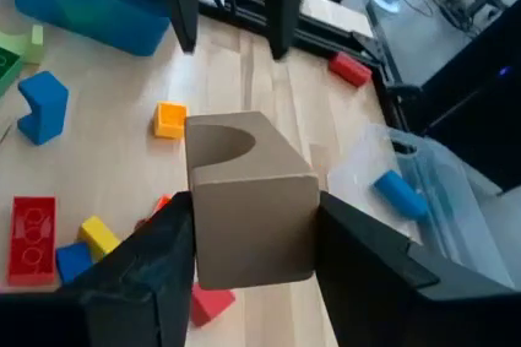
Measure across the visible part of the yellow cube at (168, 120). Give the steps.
True size ≈ 3.9 cm
Edge pixels: (166, 138), (172, 103)
Apparent size = √((172 - 166)² + (138 - 103)²) = 36 px
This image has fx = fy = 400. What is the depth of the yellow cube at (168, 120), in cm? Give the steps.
Depth = focal length × true size / apparent size = 400 × 3.9 / 36 = 43.3 cm
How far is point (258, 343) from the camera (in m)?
0.34
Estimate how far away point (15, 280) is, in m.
0.28
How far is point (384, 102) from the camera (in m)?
0.63
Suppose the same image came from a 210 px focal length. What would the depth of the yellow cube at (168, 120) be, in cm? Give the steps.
Depth = focal length × true size / apparent size = 210 × 3.9 / 36 = 22.8 cm
